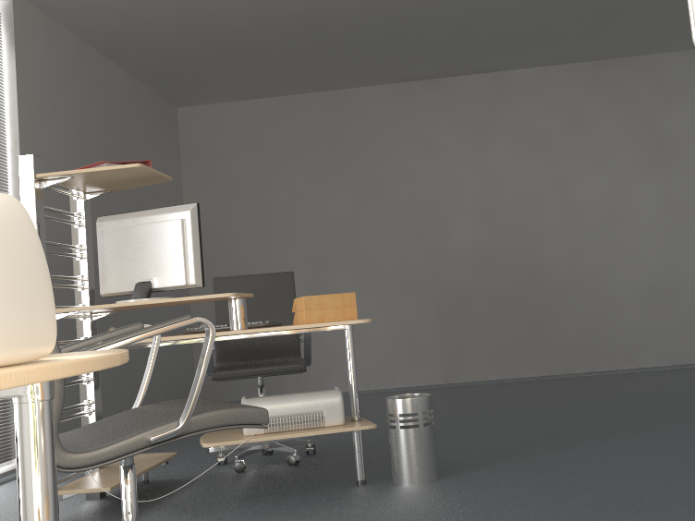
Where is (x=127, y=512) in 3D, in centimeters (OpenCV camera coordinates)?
(-57, 65, 217)

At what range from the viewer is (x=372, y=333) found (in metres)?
7.92

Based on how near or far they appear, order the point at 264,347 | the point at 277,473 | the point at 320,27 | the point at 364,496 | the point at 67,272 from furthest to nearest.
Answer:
the point at 320,27 > the point at 67,272 > the point at 264,347 > the point at 277,473 > the point at 364,496

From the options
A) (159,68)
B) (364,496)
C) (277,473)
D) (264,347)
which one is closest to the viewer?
(364,496)

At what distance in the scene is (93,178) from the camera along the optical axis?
3693 millimetres

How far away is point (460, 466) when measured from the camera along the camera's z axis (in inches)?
153

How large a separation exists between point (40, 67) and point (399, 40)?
2.82 meters

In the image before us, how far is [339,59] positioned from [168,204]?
214 cm

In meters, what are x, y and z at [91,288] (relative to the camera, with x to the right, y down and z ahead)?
(-1.24, 0.14, 4.04)

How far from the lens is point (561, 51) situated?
7.39 metres

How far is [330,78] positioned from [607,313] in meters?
3.43

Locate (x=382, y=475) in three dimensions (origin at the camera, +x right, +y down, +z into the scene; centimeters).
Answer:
(16, 100, 385)

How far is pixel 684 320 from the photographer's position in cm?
754

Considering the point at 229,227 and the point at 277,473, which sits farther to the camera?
the point at 229,227

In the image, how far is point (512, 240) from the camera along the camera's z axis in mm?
7792

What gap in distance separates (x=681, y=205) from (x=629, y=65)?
144cm

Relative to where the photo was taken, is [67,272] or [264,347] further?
[67,272]

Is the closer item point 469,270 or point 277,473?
point 277,473

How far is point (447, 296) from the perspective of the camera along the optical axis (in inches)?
309

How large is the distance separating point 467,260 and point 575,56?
218 centimetres

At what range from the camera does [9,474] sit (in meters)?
4.77

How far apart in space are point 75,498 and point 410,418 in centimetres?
169

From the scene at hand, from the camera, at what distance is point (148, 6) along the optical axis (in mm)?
5647
